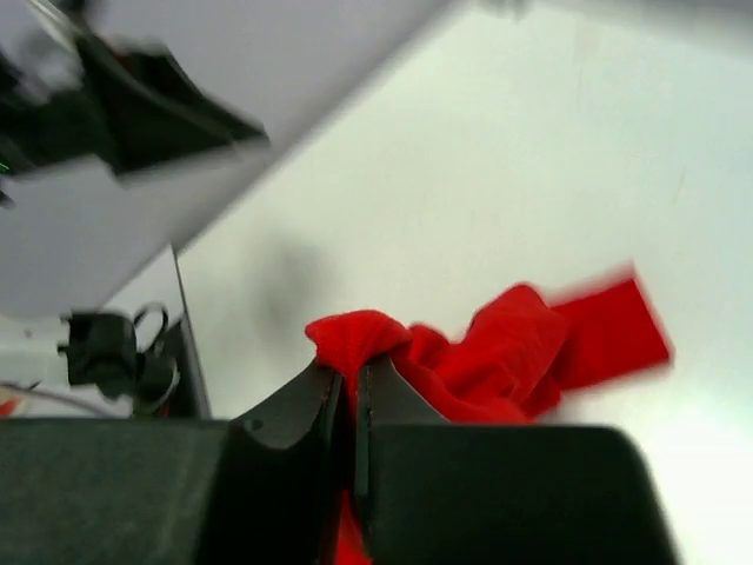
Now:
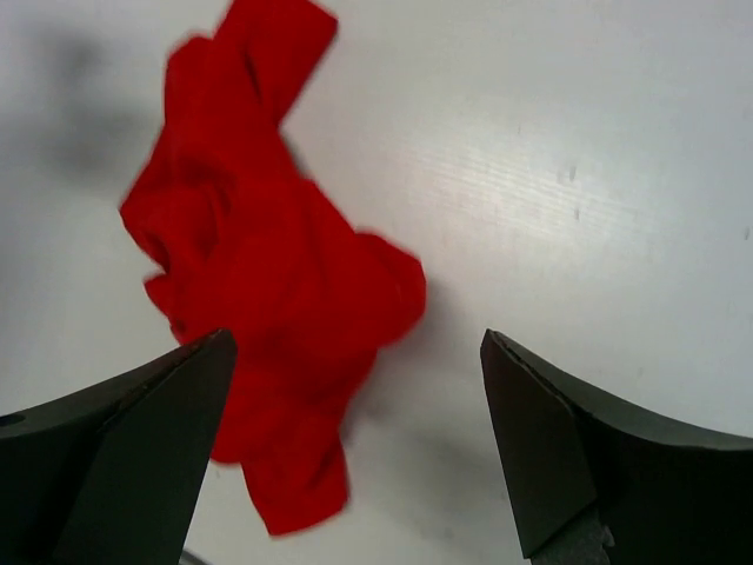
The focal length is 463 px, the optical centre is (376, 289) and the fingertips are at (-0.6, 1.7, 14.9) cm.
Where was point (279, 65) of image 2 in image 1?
[596, 353]
